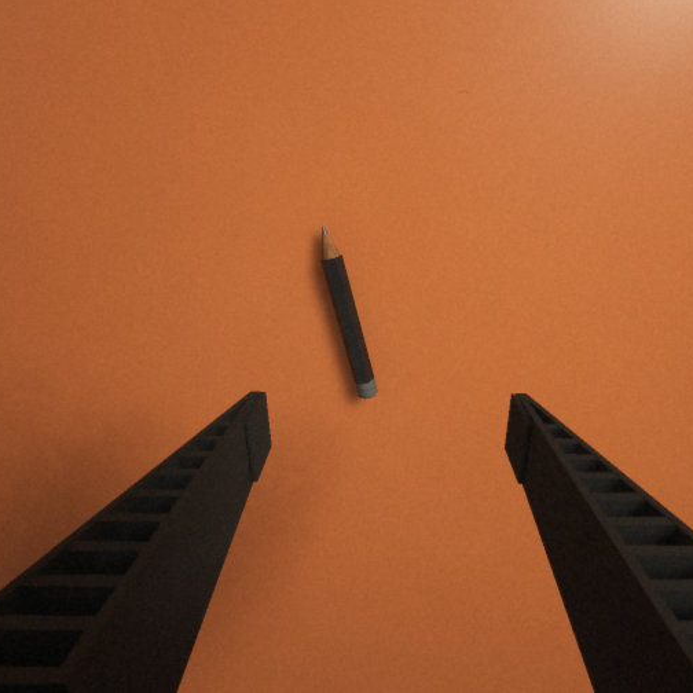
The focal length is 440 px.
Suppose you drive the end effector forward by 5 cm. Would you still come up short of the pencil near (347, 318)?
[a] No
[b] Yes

b

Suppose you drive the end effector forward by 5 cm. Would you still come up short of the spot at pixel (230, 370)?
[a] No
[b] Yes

b

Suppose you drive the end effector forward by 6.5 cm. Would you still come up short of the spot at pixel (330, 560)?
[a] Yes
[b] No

a

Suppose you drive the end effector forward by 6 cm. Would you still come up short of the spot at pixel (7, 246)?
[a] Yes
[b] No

a

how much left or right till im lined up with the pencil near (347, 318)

left: 20 mm

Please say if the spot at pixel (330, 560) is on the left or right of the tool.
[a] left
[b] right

a

